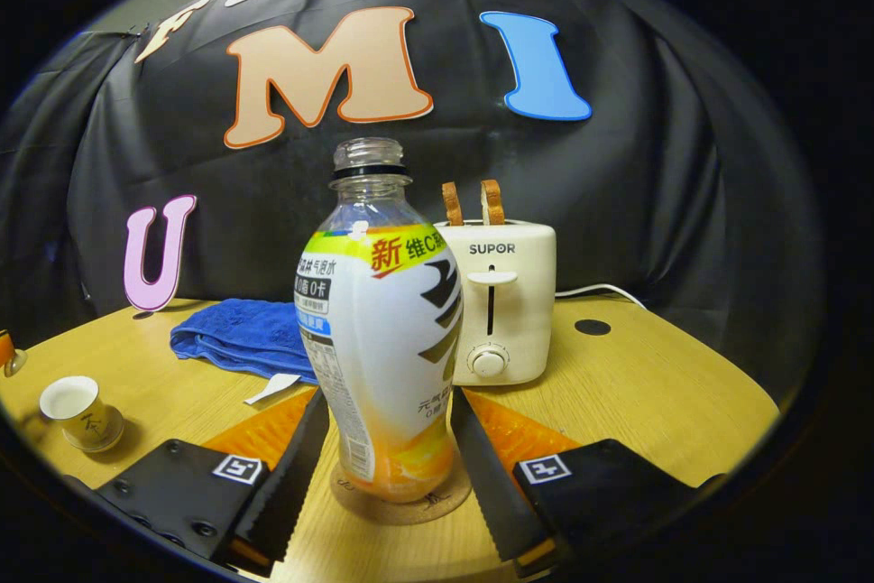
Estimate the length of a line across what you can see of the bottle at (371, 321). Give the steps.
Real size ≈ 4.8 cm
Endpoints: (302, 335), (461, 305)
Size in the image = sqrt((461 - 302)^2 + (335 - 305)^2) = 162 px
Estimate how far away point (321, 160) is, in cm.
39.6
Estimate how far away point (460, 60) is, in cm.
32.3
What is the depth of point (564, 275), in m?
0.391
